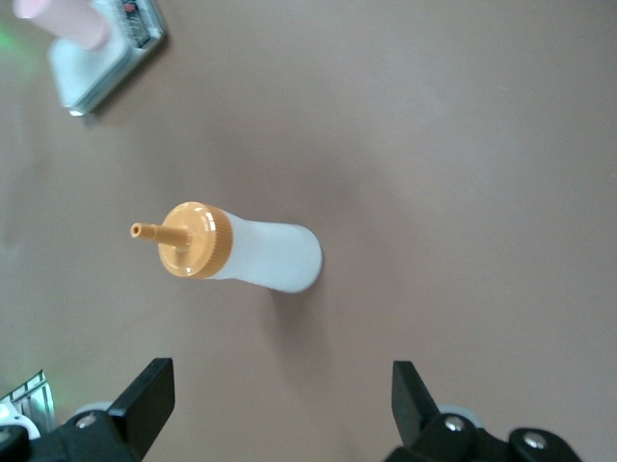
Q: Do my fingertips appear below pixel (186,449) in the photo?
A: No.
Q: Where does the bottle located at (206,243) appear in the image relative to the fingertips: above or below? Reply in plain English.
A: In the image, the bottle located at (206,243) is above the fingertips.
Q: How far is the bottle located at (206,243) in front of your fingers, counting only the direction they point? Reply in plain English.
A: The forward offset of the bottle located at (206,243) from the gripper's fingertips along the approach axis is 8.1 centimeters.
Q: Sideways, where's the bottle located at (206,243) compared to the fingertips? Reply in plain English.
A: The lateral move that lines the hand up with the bottle located at (206,243) is 5.5 centimeters left.
